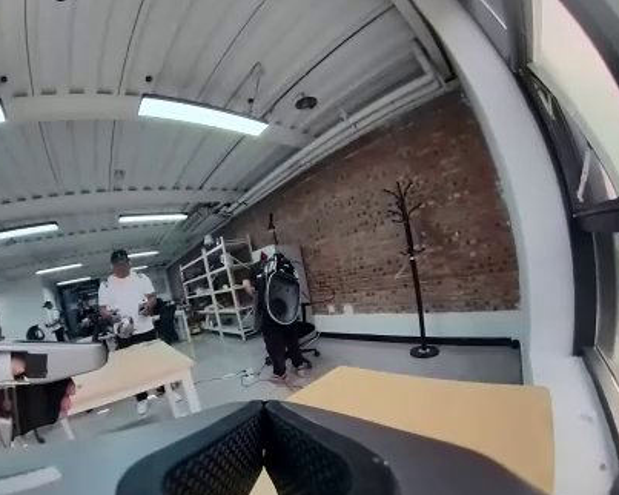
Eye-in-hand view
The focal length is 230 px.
Question: how far away is the surface at (115, 231) from the surface at (68, 314)
Answer in a sentence.
Answer: Taking depth into account, the surface at (68, 314) and the surface at (115, 231) are 2.71 m apart.

Question: Ranking the surface at (294, 136) and the surface at (456, 438) by distance from the camera, which comes out farther? Answer in a sentence.
Answer: Between the surface at (294, 136) and the surface at (456, 438), the object deeper in the scene is the surface at (294, 136).

Question: Give me the range from the camera to the surface at (115, 231). Answer in a sentence.
Answer: Along the camera's viewing axis, the surface at (115, 231) is 4.24 m out.

Question: I want to know how far the surface at (186, 129) is from the camera. Answer in a sentence.
Answer: The surface at (186, 129) is at a depth of 2.36 m.

Question: Tell me the distance between the camera and the surface at (112, 151). Answer in a sentence.
Answer: From where the picture was taken, the surface at (112, 151) is about 2.11 m away.

Question: How far is it from the surface at (112, 151) over to the surface at (426, 199)? Answer in a sentence.
Answer: The distance of the surface at (112, 151) from the surface at (426, 199) is about 3.55 m.

